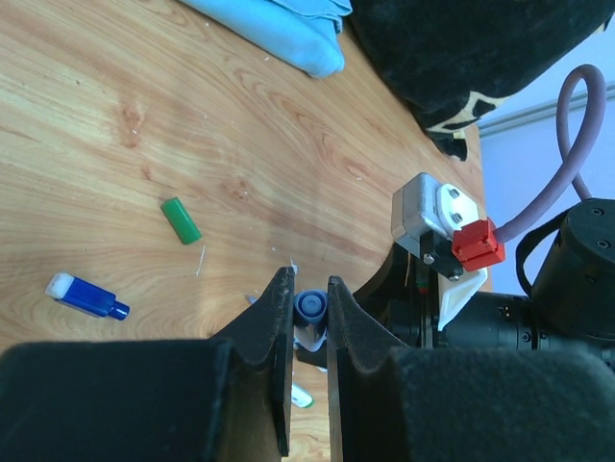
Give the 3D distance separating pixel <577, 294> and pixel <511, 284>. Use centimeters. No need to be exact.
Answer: 70 centimeters
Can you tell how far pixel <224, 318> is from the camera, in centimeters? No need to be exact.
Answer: 26 centimeters
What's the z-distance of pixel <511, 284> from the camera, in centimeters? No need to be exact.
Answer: 82 centimeters
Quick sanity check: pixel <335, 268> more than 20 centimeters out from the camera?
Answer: Yes
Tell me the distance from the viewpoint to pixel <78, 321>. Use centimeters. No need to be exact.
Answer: 19 centimeters
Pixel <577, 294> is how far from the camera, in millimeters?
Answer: 195 millimeters
